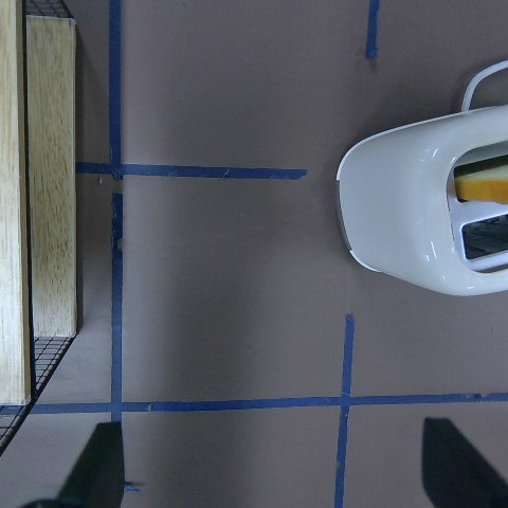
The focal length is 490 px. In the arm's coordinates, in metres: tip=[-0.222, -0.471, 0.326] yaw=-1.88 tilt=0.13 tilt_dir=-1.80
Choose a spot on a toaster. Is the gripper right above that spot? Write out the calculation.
Toaster: at (417, 227)
Spot straight below the gripper: (202, 280)
Gap right in the picture ≈ 0.140 m
Gap up in the picture ≈ 0.056 m
Picture right, in the arm's axes = (cos(yaw), sin(yaw)) = (cos(-1.88), sin(-1.88)) = (-0.304, -0.953)
Picture up, in the arm's axes = (-sin(yaw), cos(yaw)) = (0.953, -0.304)
Move = gap right · picture right + gap up · picture up = 0.140 · (-0.304, -0.953) + 0.056 · (0.953, -0.304) = (0.011, -0.150) m
New position = tip + move = (-0.222, -0.471) + (0.011, -0.150) = (-0.211, -0.621) m
Distance to move = √(0.011² + (-0.150)²) = 0.150 m
Lined up (within 0.02 m)? 0.150 ≥ 0.02, so no
